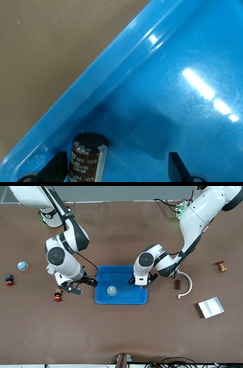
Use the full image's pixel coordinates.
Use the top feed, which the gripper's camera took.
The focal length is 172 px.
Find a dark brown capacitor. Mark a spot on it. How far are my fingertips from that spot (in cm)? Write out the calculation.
Where the fingertips would meet: at (117, 161), depth ≈ 16.4 cm
Dark brown capacitor: at (87, 165), depth ≈ 13.3 cm
Forward = object depth - fingertip depth = 13.3 - 16.4 = -3.1 cm
Right of the fingertips ≈ -2.2 cm
Down from the fingertips ≈ -0.9 cm
Total distance = sqrt(forward^2 + right^2 + down^2) = sqrt((-3.1)^2 + (-2.2)^2 + (-0.9)^2) = 3.9 cm
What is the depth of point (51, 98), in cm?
14.8
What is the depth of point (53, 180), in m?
0.124
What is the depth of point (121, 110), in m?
0.147
